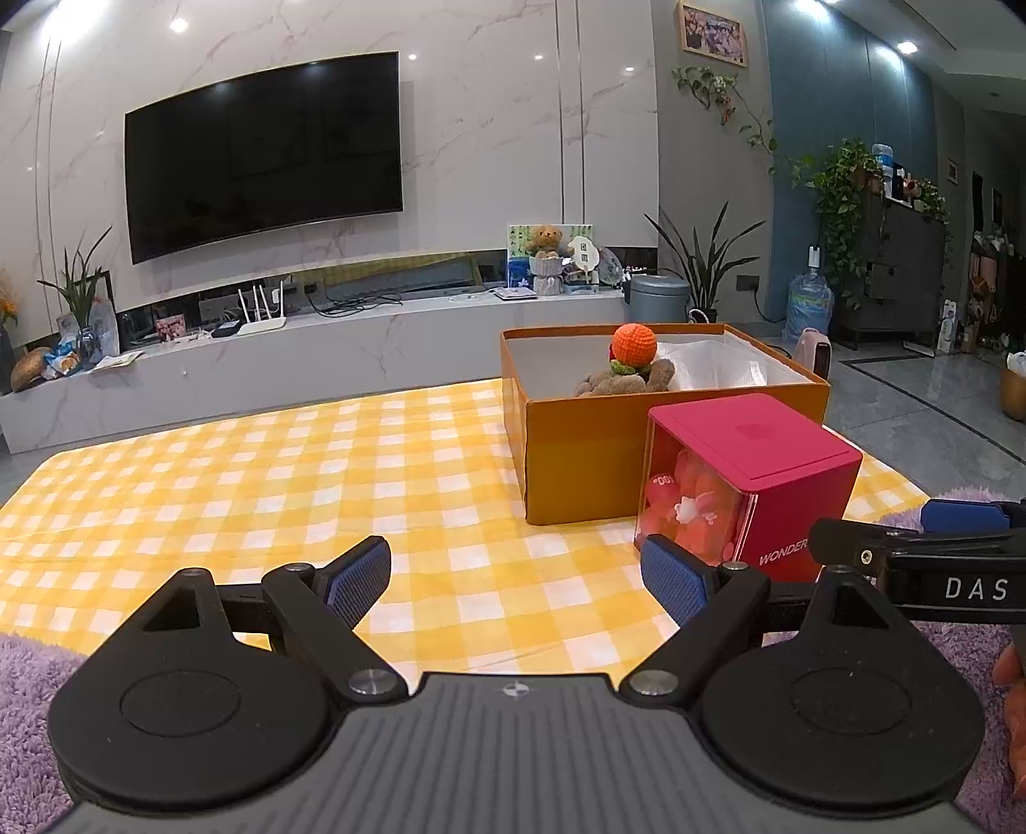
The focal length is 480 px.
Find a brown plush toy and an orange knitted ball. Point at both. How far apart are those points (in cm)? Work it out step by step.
Brown plush toy: at (626, 380), depth ~ 38.3 cm
Orange knitted ball: at (633, 345), depth ~ 40.9 cm
Offset across the image ~ 3.7 cm
Depth offset = 40.9 - 38.3 = 2.6 cm
Straight-line distance = sqrt(offset across the image**2 + depth offset**2) = sqrt(3.7**2 + 2.6**2) = 4.5 cm
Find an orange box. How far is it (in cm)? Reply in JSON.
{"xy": [581, 462], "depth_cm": 37.4}
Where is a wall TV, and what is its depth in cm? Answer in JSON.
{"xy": [263, 151], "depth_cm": 143.9}
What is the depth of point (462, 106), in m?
1.632
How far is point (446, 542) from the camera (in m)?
0.377
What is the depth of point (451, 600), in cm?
31.8
